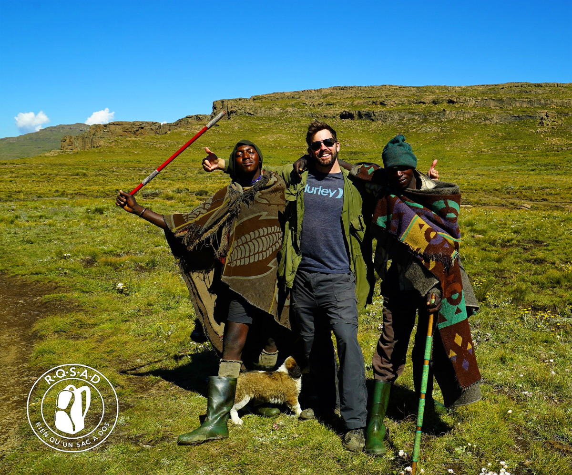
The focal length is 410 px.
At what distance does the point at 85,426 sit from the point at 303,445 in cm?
224

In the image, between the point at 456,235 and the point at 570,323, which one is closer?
the point at 456,235

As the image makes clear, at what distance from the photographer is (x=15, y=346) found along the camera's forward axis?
601 centimetres

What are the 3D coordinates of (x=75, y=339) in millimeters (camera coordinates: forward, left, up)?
(6328, 3276, -1588)

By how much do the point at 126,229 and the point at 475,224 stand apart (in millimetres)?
14316

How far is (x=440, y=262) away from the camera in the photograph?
3607mm

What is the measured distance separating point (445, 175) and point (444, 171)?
26.7 ft

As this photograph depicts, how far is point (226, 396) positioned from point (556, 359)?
464 cm

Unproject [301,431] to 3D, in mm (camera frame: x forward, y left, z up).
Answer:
(4117, -157, -1963)

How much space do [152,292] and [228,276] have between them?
5208 mm

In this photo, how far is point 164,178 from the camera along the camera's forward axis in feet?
156

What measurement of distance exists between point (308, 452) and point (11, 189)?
39.0 m

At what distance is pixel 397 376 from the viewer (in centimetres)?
399

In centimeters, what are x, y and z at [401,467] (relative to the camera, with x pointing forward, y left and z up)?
(353, -100, -199)

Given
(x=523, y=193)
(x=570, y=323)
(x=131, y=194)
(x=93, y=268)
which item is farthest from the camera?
(x=523, y=193)

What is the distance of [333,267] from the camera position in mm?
3875

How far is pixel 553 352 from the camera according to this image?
581 centimetres

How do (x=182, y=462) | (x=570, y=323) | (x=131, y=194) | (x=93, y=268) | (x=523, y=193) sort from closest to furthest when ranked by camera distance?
1. (x=182, y=462)
2. (x=131, y=194)
3. (x=570, y=323)
4. (x=93, y=268)
5. (x=523, y=193)

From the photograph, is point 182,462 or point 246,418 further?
point 246,418

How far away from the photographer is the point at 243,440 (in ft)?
12.9

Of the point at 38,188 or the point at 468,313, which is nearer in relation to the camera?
the point at 468,313

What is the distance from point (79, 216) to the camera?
1909 centimetres

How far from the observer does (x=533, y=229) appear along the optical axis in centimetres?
1552
